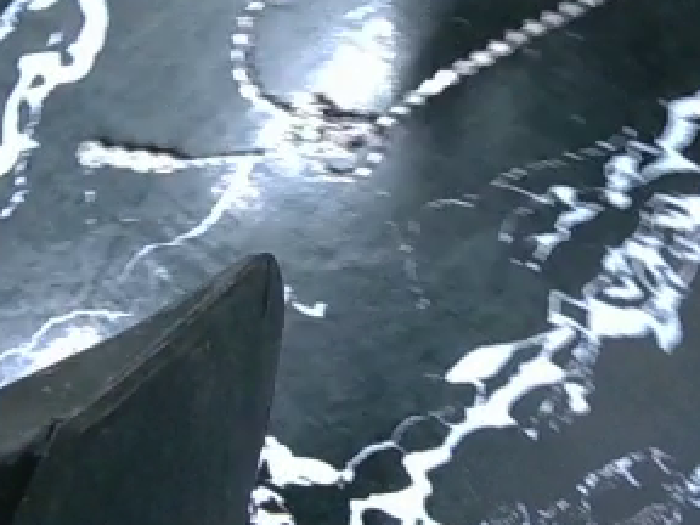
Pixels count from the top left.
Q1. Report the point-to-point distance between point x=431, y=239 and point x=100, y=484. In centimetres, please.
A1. 12.3 centimetres.

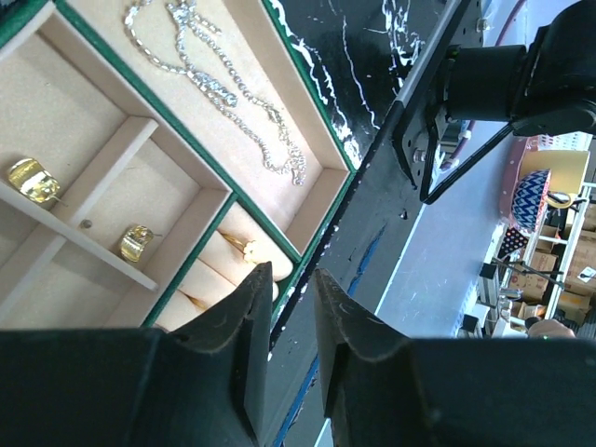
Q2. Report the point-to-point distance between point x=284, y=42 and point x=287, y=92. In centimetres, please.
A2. 2.8 centimetres.

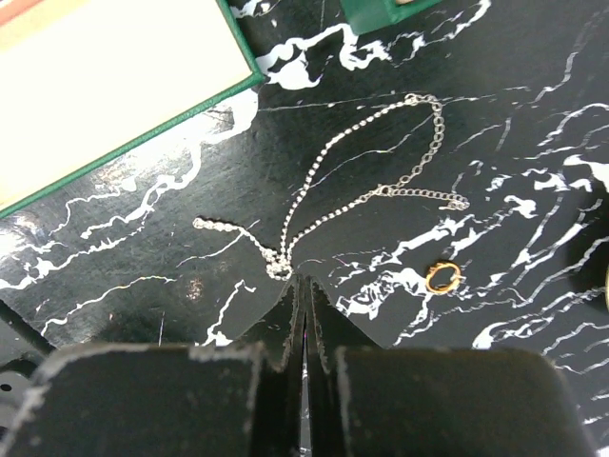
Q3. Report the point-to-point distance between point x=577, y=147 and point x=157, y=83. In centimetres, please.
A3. 22.0 centimetres.

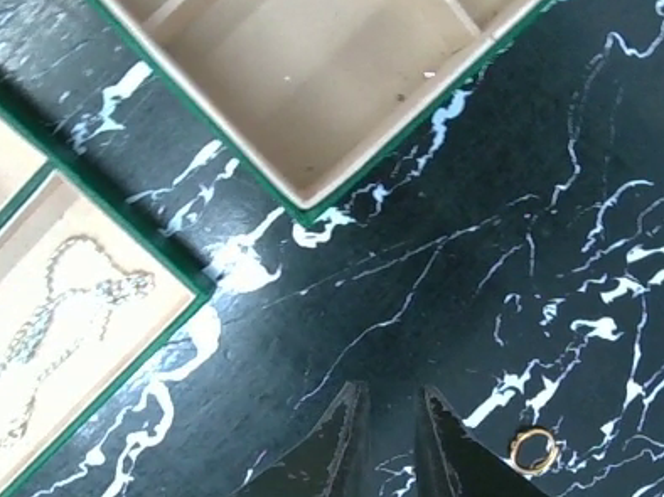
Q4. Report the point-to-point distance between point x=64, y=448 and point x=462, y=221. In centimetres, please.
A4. 18.4 centimetres.

